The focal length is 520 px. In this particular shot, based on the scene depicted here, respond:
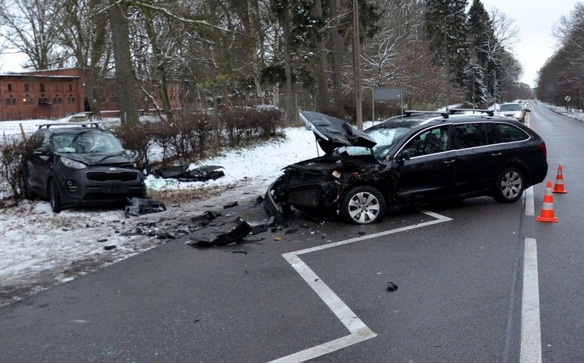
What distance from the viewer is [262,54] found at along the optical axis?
3431 cm

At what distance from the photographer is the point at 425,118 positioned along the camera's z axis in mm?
9438

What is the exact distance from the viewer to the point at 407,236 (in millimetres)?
7492

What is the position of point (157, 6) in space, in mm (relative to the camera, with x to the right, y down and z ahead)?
(-4372, -5649, 16938)

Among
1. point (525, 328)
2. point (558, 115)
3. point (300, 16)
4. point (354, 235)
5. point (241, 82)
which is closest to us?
point (525, 328)

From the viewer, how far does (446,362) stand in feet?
12.2

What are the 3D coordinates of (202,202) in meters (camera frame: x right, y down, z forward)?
(-1.87, 0.43, 10.96)

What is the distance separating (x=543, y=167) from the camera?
973 centimetres

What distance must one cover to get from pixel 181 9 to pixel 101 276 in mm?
14270

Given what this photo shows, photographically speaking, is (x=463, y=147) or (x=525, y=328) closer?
(x=525, y=328)

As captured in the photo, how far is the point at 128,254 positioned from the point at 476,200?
6.57 meters

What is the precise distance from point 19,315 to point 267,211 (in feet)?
15.1

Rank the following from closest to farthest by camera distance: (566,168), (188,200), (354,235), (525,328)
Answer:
(525,328) → (354,235) → (188,200) → (566,168)

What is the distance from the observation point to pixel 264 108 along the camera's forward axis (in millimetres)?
19453

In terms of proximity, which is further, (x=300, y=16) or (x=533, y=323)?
(x=300, y=16)

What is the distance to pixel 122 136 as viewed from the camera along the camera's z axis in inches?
516

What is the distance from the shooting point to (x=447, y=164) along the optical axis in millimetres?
8797

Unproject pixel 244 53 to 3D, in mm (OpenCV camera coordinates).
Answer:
(-2197, -5885, 23984)

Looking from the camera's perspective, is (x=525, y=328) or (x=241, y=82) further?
(x=241, y=82)

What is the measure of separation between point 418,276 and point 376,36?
32.6m

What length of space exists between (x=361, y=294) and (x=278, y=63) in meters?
26.9

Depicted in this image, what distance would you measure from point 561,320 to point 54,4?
17.4 m

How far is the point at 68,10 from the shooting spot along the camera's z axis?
15867 millimetres
